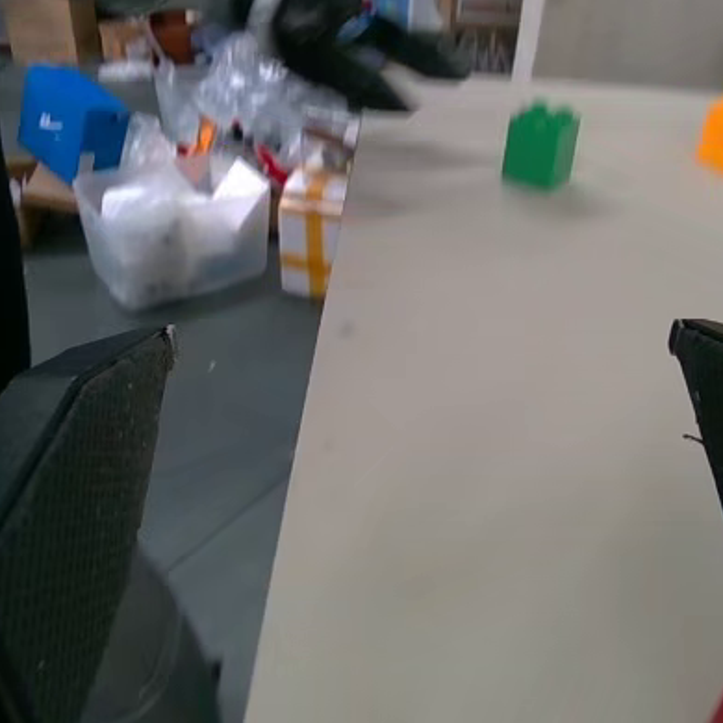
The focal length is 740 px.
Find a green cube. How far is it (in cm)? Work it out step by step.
Position in the image: (540, 149)
Edges: (534, 185), (547, 108)
Size in the image = √((547 - 534)² + (185 - 108)²) = 78 px
True size ≈ 4.4 cm
Depth = focal length × true size / size in the image = 740 × 4.4 / 78 = 41.7 cm
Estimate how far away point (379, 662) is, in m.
0.18
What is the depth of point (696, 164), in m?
0.48
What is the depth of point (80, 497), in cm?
7.1
